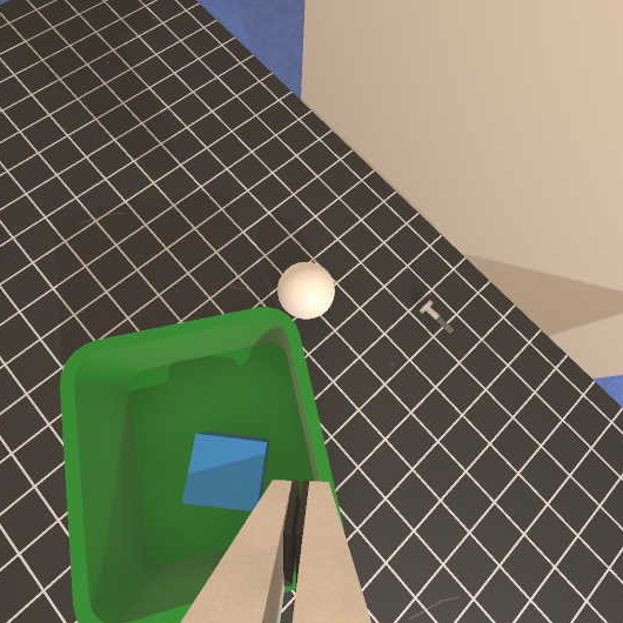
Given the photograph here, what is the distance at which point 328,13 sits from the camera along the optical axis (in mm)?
609

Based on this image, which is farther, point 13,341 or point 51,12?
point 51,12

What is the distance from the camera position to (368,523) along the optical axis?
0.860ft

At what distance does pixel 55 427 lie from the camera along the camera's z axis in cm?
26.7

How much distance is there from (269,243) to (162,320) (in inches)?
4.10

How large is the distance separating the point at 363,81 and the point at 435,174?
0.201m

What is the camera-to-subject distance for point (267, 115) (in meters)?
0.350

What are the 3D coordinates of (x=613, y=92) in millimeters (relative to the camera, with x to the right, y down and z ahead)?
(314, -228, 388)

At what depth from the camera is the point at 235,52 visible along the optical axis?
0.368 meters

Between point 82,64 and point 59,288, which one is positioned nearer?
point 59,288

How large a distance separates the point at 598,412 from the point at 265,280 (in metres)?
0.283

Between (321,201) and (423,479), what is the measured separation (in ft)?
0.773

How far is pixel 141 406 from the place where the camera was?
0.271 meters

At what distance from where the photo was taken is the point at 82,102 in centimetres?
34.1

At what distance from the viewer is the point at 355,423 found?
0.918 feet

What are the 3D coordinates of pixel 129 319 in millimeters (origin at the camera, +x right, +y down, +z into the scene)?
(-139, 6, 291)

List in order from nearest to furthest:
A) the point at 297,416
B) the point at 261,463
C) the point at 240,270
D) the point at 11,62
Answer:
the point at 261,463
the point at 297,416
the point at 240,270
the point at 11,62
